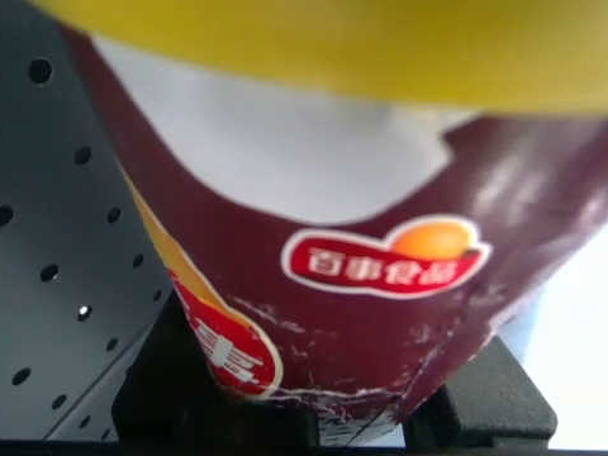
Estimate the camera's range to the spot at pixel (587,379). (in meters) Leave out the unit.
0.22

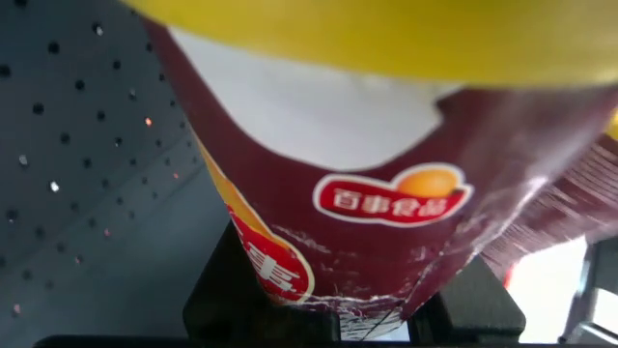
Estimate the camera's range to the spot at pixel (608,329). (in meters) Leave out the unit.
0.37

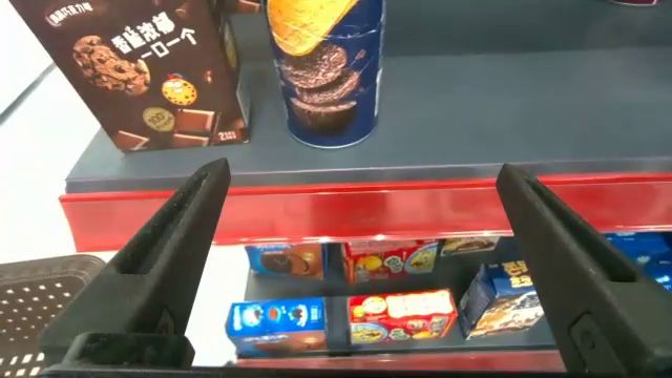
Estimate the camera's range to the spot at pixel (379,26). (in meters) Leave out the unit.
0.15

